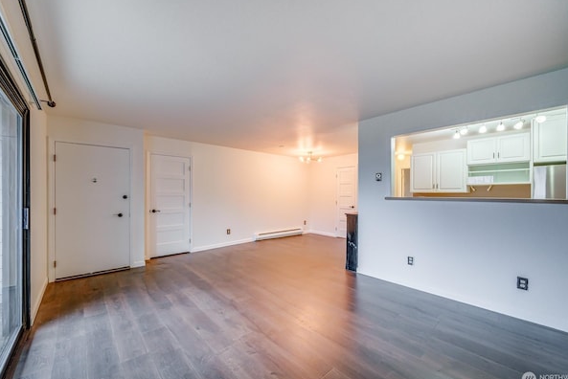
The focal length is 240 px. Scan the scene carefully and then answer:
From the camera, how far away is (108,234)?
3997mm

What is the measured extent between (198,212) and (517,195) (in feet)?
19.8

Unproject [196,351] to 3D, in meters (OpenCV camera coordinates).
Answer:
(-0.71, 1.33, 1.99)

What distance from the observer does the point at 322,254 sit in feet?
16.9

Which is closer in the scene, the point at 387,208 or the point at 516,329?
the point at 516,329

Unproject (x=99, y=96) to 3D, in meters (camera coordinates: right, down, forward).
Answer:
(-2.12, -1.07, 2.84)

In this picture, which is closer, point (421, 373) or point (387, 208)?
point (421, 373)

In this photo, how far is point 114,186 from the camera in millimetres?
4055

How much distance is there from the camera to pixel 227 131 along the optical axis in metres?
4.35

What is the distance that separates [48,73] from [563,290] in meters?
5.25

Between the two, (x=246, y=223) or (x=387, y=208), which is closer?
(x=387, y=208)

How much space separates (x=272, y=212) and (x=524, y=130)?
5389 mm

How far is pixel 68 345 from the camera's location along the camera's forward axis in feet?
6.86

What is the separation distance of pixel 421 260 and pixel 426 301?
531 mm

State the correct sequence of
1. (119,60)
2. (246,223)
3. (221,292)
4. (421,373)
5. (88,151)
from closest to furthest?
(421,373) < (119,60) < (221,292) < (88,151) < (246,223)

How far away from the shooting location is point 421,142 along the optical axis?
5159 millimetres

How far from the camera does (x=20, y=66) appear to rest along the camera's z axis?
5.92 ft

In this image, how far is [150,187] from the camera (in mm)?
4728

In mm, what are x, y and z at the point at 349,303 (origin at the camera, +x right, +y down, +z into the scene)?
(766, 1342, 2831)

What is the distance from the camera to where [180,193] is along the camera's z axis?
5.11 metres

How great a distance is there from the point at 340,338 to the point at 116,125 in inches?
176

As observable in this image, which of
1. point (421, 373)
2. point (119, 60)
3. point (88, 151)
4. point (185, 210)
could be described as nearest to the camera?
point (421, 373)

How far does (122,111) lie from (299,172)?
5034mm
